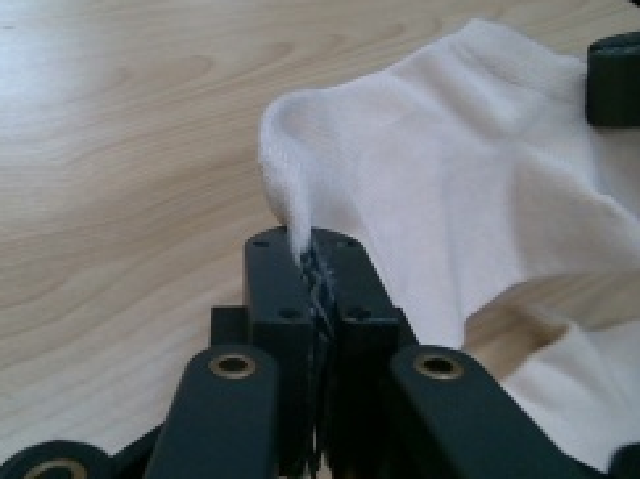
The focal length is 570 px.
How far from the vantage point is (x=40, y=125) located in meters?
0.211

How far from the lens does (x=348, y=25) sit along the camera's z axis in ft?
1.099

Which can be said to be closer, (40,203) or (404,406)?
(404,406)

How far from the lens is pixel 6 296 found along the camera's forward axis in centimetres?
16.2

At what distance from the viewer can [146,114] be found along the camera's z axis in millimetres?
233

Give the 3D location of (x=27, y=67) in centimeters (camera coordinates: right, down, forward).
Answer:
(-12.3, -7.3, 22.8)

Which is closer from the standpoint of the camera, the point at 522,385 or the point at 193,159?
the point at 522,385

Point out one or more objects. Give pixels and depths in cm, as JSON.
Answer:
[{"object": "raised sock", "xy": [475, 201], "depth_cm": 18.2}]

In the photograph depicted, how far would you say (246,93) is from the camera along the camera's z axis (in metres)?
0.264

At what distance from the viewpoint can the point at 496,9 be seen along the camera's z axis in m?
0.411

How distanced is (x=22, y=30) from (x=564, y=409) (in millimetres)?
264

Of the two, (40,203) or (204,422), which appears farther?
(40,203)

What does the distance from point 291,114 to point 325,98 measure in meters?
0.019

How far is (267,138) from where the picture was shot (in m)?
0.115

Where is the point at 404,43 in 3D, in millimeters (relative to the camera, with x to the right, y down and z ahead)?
(46, -111, 341)

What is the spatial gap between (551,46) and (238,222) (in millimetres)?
286

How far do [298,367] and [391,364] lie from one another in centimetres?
1.3

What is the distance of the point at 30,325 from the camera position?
0.522ft
